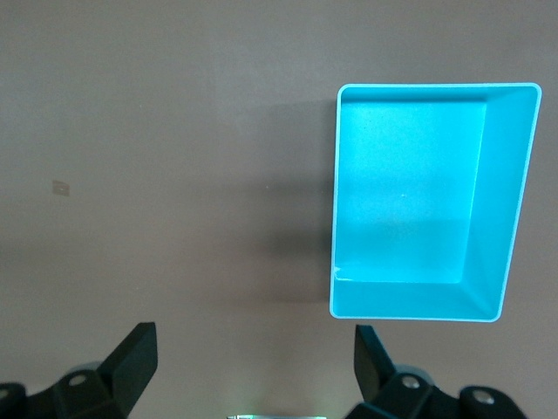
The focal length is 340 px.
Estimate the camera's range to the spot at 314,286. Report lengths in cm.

about 58.8 centimeters

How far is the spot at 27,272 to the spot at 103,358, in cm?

about 21.5 centimeters

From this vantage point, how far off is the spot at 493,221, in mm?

about 483 millimeters

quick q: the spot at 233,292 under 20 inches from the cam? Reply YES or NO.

NO

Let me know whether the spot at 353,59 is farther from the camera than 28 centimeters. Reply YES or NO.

YES

